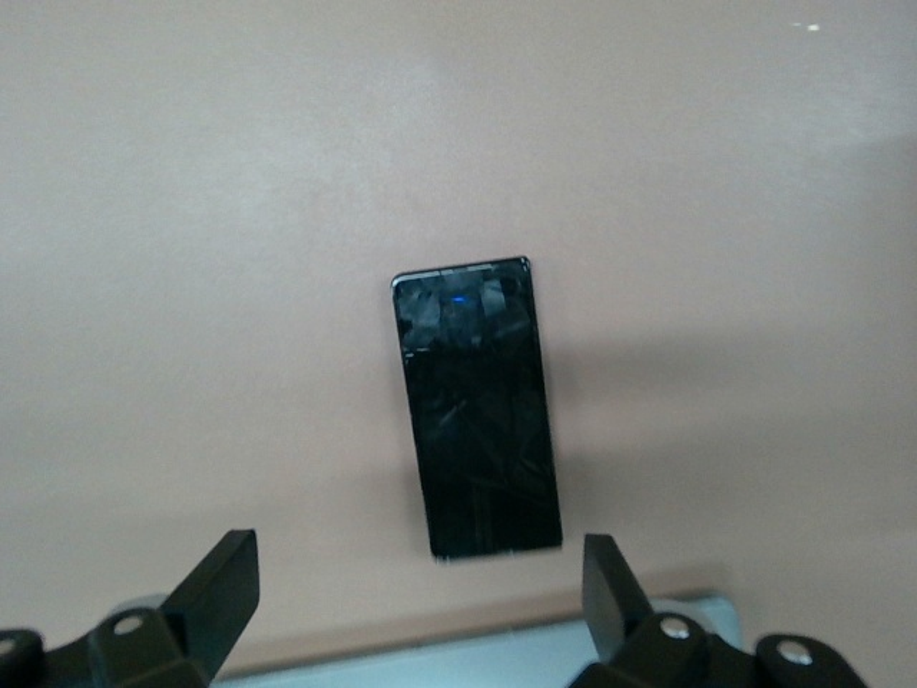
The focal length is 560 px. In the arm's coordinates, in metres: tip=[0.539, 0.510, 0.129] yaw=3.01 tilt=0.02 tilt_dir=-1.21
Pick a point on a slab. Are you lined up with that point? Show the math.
Slab: pixel (476, 407)
Going straight down, the gripper lands at: (441, 438)
Offset right in the image: about 0.018 m
Offset up in the image: about 0.016 m
Image right, in the arm's axes = (cos(yaw), sin(yaw)) = (cos(3.01), sin(3.01)) = (-0.991, 0.131)
Image up, in the arm's axes = (-sin(yaw), cos(yaw)) = (-0.131, -0.991)
Move = offset right * image right + offset up * image up = 0.018 * (-0.991, 0.131) + 0.016 * (-0.131, -0.991) = (-0.020, -0.013) m
New position = tip + move = (0.539, 0.510) + (-0.020, -0.013) = (0.519, 0.497) m
Length of the move = sqrt((-0.020)^2 + (-0.013)^2) = 0.024 m
Lined up (within 0.02 m)? 0.024 >= 0.02, so no
